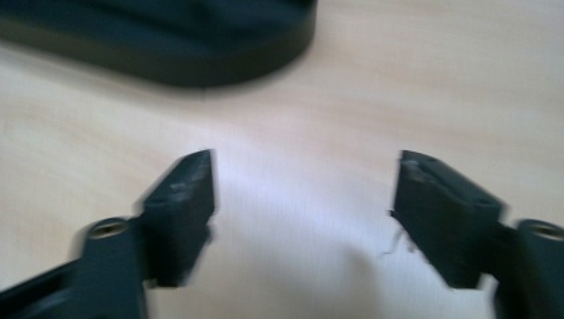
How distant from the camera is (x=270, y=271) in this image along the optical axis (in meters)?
0.114

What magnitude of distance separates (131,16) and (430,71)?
0.750ft

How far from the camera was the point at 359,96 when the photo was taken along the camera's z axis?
17.4 centimetres

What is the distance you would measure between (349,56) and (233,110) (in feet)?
0.297

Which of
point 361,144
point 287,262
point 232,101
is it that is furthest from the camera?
point 232,101

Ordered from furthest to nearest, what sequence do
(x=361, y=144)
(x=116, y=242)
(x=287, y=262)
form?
(x=361, y=144), (x=287, y=262), (x=116, y=242)

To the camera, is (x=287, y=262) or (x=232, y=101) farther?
(x=232, y=101)

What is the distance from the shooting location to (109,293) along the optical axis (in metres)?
0.049

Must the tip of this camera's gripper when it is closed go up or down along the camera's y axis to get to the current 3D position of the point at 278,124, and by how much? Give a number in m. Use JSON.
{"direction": "up", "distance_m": 0.026}

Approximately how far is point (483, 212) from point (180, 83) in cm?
16.1

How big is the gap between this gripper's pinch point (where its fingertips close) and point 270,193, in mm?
28

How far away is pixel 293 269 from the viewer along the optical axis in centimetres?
11.5

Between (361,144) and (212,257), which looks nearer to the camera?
(212,257)

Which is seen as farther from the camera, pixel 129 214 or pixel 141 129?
pixel 141 129

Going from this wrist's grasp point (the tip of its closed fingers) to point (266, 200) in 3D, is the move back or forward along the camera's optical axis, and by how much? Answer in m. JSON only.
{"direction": "forward", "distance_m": 0.021}

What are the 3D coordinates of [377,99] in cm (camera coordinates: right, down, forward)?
(5.7, -3.6, 17.2)

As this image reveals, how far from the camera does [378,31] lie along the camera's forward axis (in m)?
0.217

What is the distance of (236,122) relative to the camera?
0.162 m

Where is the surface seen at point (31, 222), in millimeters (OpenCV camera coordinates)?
(-112, 28, 129)

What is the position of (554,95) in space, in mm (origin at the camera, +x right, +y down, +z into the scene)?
(163, -39, 173)

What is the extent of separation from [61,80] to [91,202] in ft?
0.343

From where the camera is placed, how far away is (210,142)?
0.154 m

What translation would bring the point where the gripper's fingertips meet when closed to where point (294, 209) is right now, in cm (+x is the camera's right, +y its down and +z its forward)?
(-0.3, 1.6, 1.8)

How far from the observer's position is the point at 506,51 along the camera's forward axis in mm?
200

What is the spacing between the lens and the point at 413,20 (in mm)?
226

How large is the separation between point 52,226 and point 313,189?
4.64 inches

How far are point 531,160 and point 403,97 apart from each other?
7.1 cm
